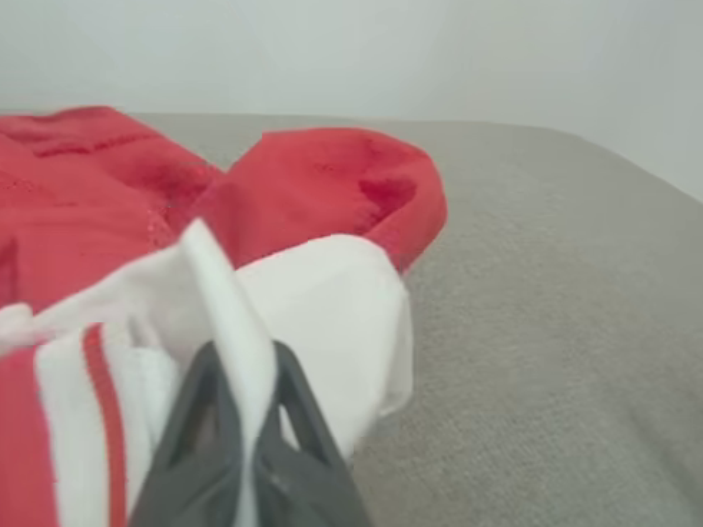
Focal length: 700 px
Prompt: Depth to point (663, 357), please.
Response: About 40.2 cm.

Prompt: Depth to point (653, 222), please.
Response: About 60.9 cm.

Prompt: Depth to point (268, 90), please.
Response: About 71.5 cm.

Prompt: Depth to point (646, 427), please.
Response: About 33.8 cm.

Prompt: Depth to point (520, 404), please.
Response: About 31.3 cm.

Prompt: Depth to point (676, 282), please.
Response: About 50.0 cm.

